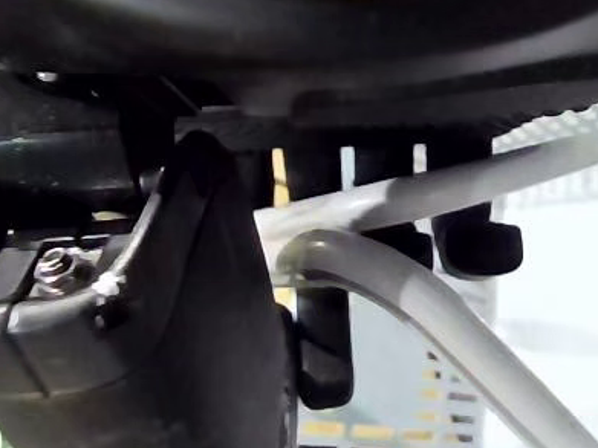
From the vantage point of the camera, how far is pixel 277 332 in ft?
0.279

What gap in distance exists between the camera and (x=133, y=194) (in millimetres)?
64

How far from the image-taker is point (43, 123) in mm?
61

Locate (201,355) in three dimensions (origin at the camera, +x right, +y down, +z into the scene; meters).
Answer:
(-0.013, 0.017, 0.061)

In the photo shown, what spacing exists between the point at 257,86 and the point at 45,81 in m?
0.029

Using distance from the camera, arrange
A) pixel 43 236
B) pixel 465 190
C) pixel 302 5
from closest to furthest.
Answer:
pixel 302 5
pixel 43 236
pixel 465 190

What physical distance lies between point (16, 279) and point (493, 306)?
33.2cm

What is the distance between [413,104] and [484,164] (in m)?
0.046

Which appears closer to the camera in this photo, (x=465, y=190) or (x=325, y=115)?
(x=325, y=115)

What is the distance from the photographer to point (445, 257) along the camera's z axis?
0.142m

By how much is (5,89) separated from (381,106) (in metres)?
0.051

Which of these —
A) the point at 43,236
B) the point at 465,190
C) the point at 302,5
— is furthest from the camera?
the point at 465,190

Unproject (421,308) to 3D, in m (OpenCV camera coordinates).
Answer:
(0.024, 0.017, 0.094)

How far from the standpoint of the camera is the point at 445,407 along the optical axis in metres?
0.320

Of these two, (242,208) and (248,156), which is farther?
(248,156)

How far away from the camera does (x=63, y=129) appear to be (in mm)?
61

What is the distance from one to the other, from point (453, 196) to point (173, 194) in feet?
0.210

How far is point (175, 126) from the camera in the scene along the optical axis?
0.237ft

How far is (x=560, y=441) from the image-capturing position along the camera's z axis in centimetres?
10.9

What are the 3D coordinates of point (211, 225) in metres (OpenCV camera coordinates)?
(-0.012, 0.000, 0.064)

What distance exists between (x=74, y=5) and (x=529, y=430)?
0.119 meters

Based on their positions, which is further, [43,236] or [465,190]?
[465,190]

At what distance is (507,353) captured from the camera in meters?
0.102
